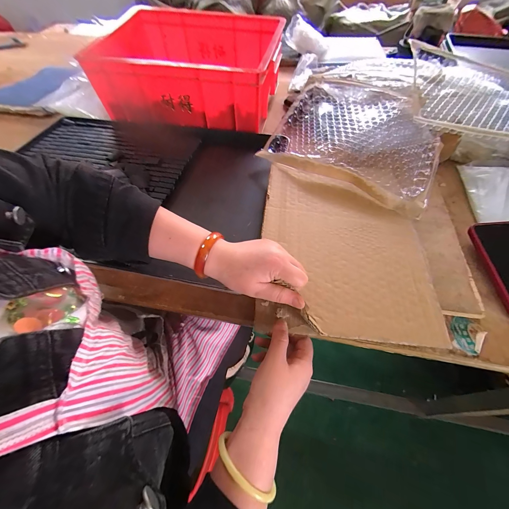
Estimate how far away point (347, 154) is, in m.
0.449
